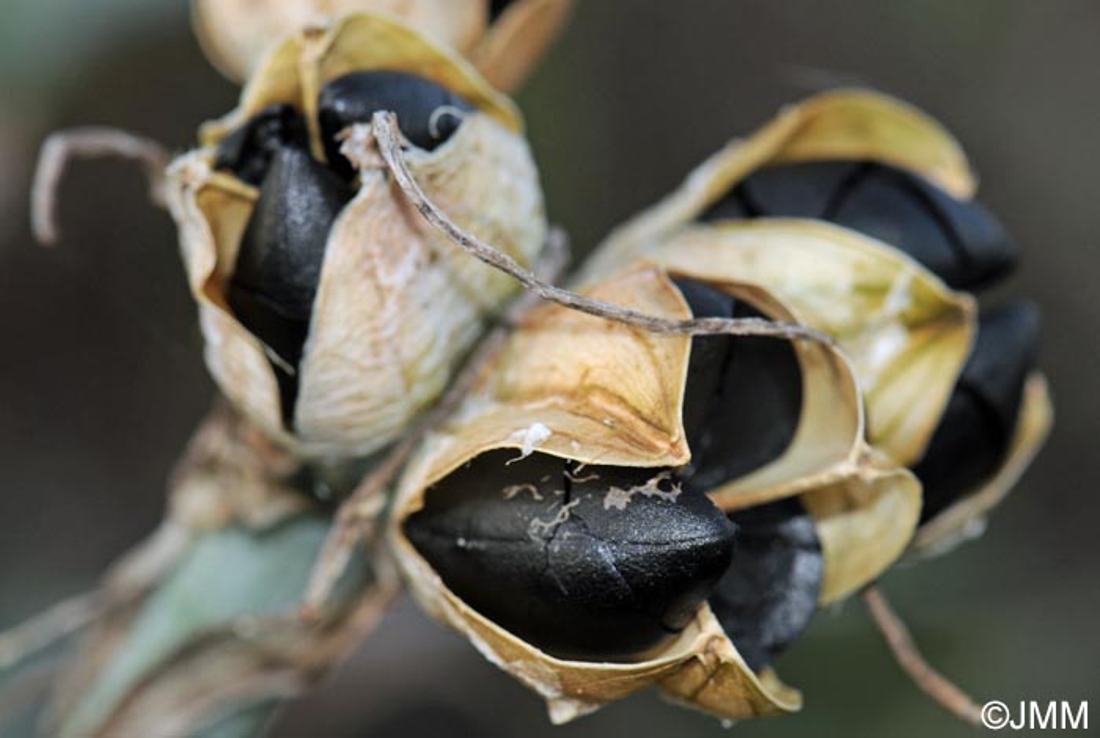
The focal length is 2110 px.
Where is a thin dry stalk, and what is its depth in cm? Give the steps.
Location: (550, 291)
Edge pixels: (357, 135), (833, 343)
Span in the image = √((833 − 357)² + (343 − 135)²) = 519 px
True span ≈ 2.4 cm
Distance from the camera = focal length × true span ÷ span in the image = 2110 × 2.4 ÷ 519 = 9.8 cm
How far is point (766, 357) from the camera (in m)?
0.10
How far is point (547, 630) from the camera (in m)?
0.10
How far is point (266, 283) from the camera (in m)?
0.10
